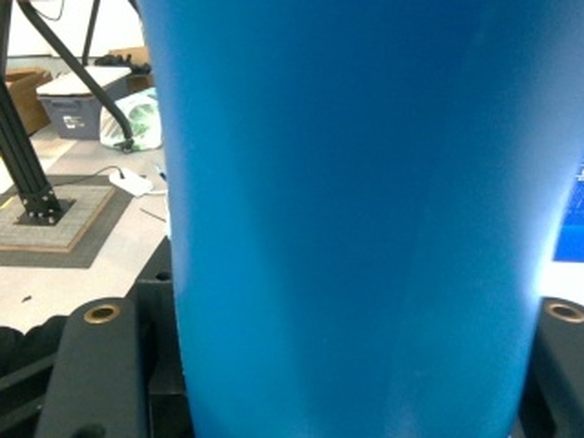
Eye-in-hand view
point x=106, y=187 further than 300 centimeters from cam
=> no
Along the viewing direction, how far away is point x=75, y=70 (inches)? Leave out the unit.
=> 89.6
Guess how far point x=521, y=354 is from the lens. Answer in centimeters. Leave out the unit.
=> 6.2
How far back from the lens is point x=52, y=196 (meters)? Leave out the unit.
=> 1.817
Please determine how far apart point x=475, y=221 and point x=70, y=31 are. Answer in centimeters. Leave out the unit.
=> 407.8
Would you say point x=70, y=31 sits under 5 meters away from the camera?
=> yes
